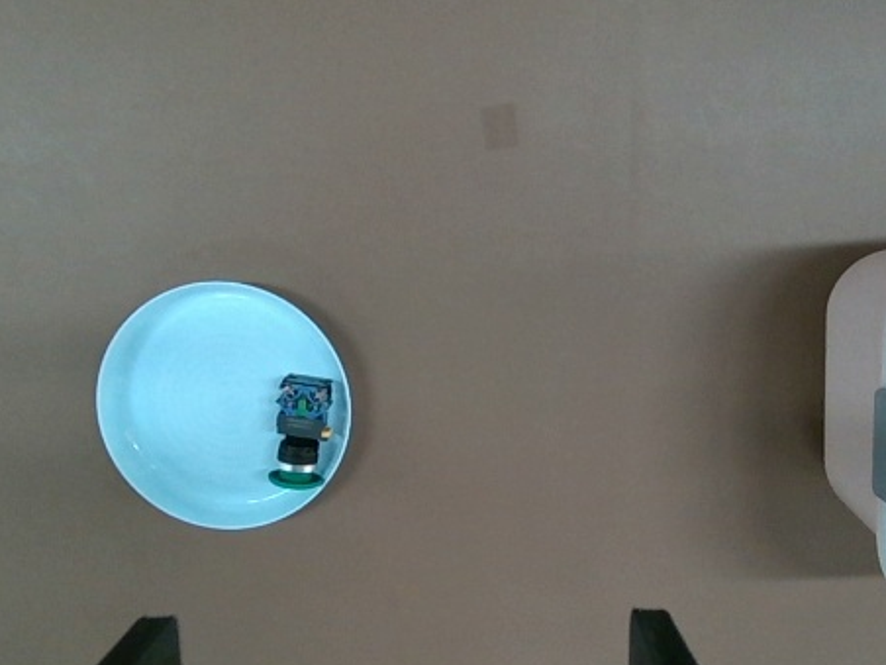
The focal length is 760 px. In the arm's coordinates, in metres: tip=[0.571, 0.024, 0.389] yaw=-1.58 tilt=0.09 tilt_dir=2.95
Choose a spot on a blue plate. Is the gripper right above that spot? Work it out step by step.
Blue plate: pixel (198, 389)
Spot straight below the gripper: (452, 327)
Offset right in the image ~ -0.189 m
Offset up in the image ~ -0.043 m
Image right, in the arm's axes = (cos(yaw), sin(yaw)) = (cos(-1.58), sin(-1.58)) = (-0.009, -1.000)
Image up, in the arm's axes = (-sin(yaw), cos(yaw)) = (1.000, -0.009)
Move = offset right * image right + offset up * image up = -0.189 * (-0.009, -1.000) + (-0.043) * (1.000, -0.009) = (-0.041, 0.189) m
New position = tip + move = (0.571, 0.024) + (-0.041, 0.189) = (0.530, 0.213) m
Distance to move = sqrt((-0.041)**2 + 0.189**2) = 0.193 m
Lined up (within 0.02 m)? 0.193 >= 0.02, so no
